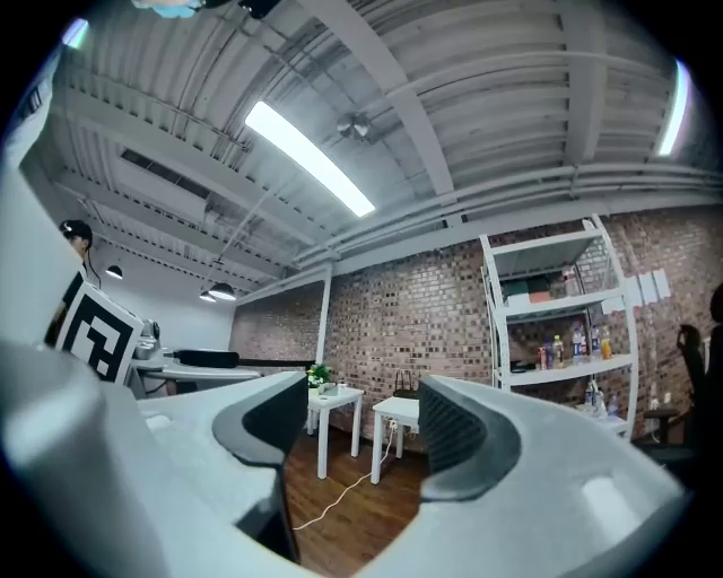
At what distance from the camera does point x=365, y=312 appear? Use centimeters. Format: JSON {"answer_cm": 223.0}
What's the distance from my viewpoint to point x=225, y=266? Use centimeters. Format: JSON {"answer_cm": 379.2}
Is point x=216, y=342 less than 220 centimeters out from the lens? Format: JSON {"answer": false}
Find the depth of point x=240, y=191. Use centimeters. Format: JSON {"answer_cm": 152.5}
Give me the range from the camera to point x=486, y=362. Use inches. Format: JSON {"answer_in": 50.2}
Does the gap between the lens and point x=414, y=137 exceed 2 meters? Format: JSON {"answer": false}
